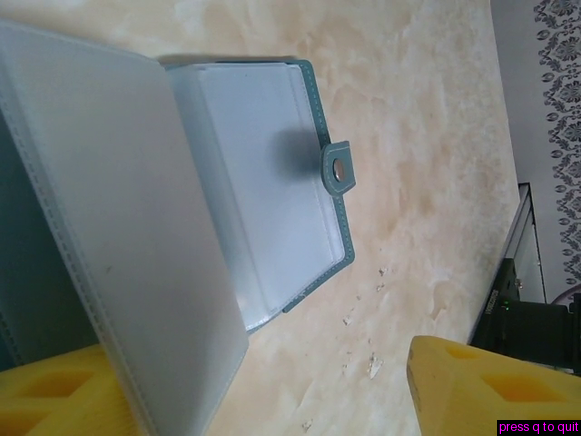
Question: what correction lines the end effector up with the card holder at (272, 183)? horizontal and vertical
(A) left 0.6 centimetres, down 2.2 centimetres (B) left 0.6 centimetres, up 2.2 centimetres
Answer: (B)

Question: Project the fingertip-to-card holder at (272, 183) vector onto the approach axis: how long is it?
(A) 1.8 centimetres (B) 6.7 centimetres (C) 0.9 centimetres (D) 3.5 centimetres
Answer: (B)

